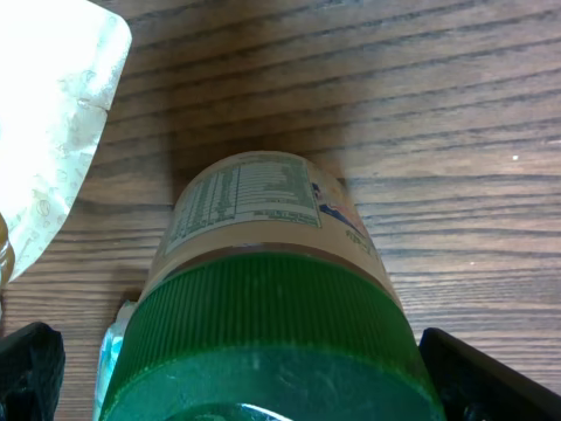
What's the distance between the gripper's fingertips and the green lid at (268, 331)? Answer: 1.4 in
